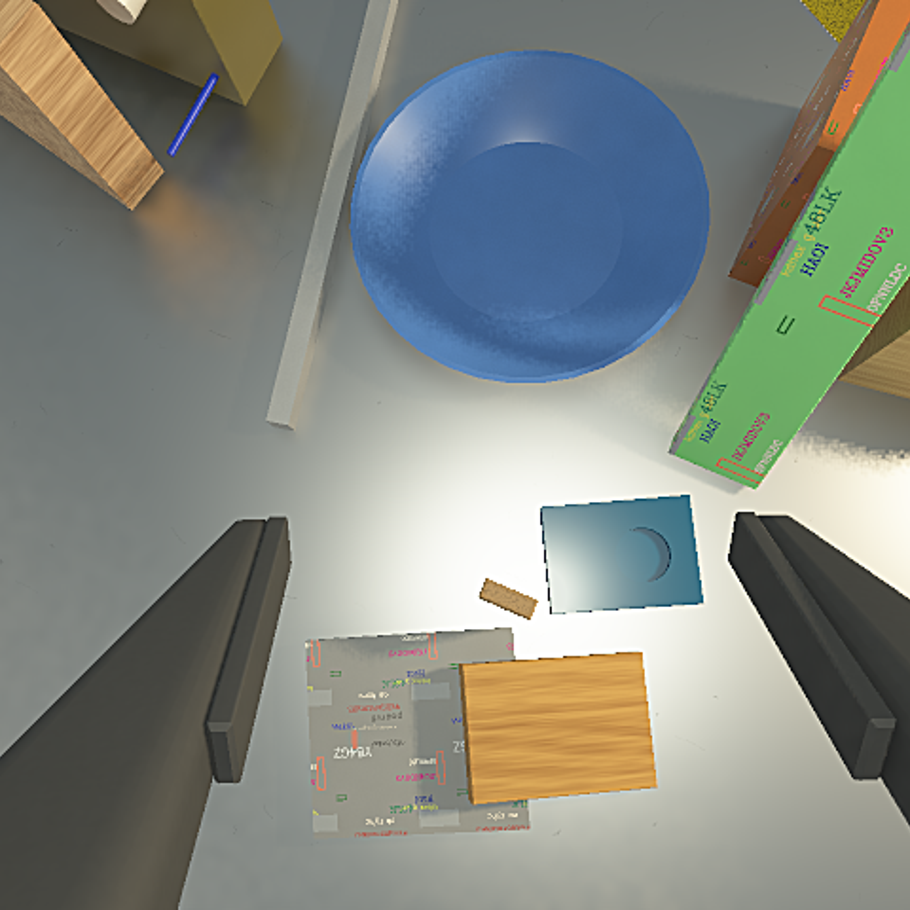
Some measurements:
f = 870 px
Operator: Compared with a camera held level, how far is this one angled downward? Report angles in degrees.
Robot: 79°
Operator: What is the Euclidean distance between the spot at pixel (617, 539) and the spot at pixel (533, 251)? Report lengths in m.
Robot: 0.15 m
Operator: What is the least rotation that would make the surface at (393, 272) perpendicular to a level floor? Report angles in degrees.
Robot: 55°
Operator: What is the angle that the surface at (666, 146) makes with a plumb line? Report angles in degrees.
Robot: 55°
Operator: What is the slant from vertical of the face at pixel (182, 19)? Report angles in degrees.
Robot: 0°
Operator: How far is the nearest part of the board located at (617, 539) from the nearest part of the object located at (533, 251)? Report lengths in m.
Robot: 0.06 m
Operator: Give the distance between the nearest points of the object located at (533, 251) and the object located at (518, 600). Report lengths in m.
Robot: 0.09 m
